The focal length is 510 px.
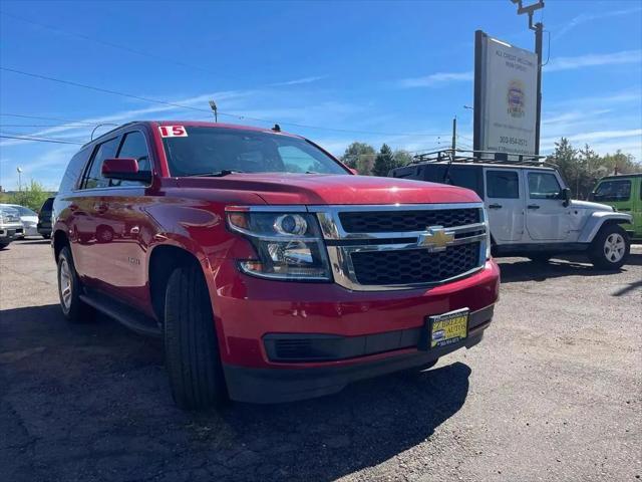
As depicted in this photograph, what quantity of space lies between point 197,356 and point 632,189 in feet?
40.8

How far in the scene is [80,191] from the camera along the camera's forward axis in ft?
17.8

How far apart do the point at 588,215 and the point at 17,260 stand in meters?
12.9

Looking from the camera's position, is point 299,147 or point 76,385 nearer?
point 76,385

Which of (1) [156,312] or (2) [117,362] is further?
(2) [117,362]

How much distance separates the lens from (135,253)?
3.75m

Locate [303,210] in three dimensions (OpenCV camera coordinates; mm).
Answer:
(-91, -159, 2654)

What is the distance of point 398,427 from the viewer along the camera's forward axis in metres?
3.06

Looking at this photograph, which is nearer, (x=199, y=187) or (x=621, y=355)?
(x=199, y=187)

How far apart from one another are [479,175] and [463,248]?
18.1 ft

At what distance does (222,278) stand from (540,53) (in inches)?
692

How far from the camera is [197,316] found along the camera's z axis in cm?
290

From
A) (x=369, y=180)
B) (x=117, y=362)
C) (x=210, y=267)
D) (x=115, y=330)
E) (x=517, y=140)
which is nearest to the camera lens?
(x=210, y=267)

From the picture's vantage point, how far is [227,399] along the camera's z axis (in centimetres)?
316

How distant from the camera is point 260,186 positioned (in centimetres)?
290

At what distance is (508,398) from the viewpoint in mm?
3514

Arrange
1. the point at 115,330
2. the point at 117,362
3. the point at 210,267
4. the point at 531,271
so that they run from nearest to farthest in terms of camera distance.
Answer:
the point at 210,267 < the point at 117,362 < the point at 115,330 < the point at 531,271

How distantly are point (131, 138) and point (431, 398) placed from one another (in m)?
3.23

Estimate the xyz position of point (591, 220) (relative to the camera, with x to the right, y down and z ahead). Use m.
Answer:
(4.92, -0.37, 9.30)

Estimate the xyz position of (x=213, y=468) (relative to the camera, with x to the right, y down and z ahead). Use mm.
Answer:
(-553, 1166, 2623)

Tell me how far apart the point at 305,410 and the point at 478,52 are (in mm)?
13889

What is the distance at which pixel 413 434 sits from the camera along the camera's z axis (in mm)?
2971

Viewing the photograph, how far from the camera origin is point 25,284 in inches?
344
